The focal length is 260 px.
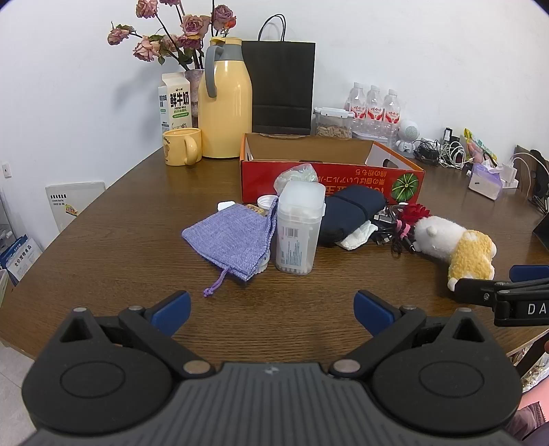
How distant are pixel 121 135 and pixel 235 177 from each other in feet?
2.077

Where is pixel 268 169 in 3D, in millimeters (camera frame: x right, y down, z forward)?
(-7, -91, 377)

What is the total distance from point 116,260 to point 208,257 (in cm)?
12.3

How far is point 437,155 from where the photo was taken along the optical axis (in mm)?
763

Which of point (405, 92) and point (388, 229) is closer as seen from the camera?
point (388, 229)

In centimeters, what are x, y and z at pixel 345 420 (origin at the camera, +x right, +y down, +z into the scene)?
(1.5, 4.0, 4.1)

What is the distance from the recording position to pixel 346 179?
1.298ft

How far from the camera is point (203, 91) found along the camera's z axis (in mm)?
534

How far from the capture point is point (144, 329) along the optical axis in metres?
0.076

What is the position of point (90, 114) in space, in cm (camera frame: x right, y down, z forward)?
(-72.5, -45.7, 74.8)

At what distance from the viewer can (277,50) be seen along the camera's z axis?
59.4 centimetres

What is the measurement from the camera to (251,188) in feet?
1.295

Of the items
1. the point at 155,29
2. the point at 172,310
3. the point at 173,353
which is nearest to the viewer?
the point at 173,353

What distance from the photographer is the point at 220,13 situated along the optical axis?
1.530 ft

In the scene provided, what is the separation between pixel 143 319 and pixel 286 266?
0.194 meters

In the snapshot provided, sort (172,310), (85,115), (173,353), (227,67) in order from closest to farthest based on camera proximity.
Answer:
(173,353), (172,310), (227,67), (85,115)

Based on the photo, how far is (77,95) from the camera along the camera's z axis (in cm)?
69.7

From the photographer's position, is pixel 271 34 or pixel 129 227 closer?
pixel 129 227

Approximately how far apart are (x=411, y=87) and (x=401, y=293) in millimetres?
823

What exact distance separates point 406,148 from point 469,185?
0.953 feet

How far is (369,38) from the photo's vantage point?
63.7 cm

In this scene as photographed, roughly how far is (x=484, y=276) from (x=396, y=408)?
0.259 metres
